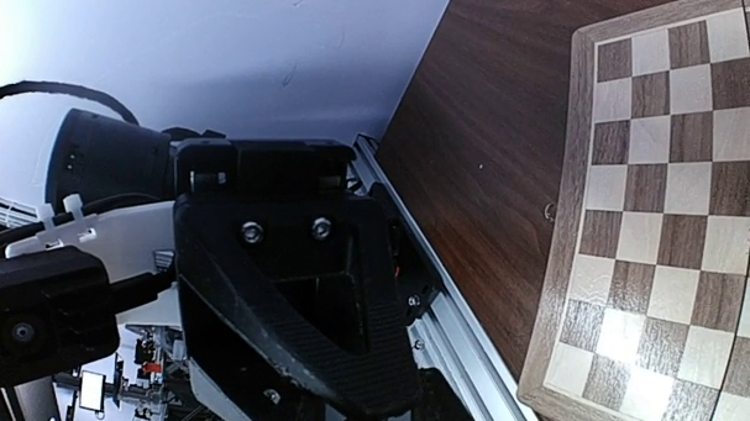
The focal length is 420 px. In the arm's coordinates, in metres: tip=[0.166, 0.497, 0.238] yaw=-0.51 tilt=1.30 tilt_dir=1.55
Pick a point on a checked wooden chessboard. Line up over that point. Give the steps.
Checked wooden chessboard: at (639, 356)
Where the gripper would land: (673, 356)
Offset right in the image ≈ -0.022 m
Offset up in the image ≈ 0.006 m
Image right, in the arm's axes = (cos(yaw), sin(yaw)) = (cos(-0.51), sin(-0.51)) = (0.873, -0.488)
Image up, in the arm's axes = (-sin(yaw), cos(yaw)) = (0.488, 0.873)
Move = offset right · image right + offset up · image up = -0.022 · (0.873, -0.488) + 0.006 · (0.488, 0.873) = (-0.016, 0.016) m
New position = tip + move = (0.166, 0.497) + (-0.016, 0.016) = (0.150, 0.513) m
Length of the move = √((-0.016)² + 0.016²) = 0.023 m
Lined up to begin with (within 0.02 m)? 0.023 ≥ 0.02, so no
